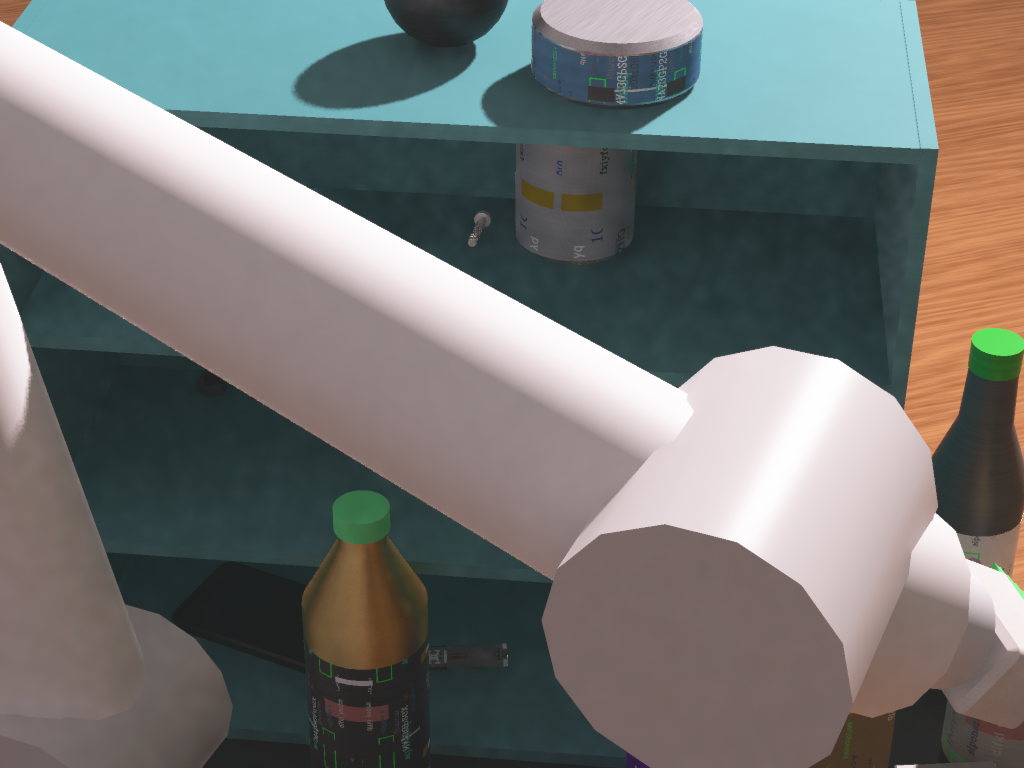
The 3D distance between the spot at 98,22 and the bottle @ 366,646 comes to 14.2 inches.
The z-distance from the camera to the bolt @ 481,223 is 46.9 inches.
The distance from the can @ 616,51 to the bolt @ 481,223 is 8.2 inches.
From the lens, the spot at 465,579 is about 53.5 inches away.
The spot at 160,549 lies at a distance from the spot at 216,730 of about 4.5 inches.
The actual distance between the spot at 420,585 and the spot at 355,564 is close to 1.9 inches.
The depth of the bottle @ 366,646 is 43.5 inches.
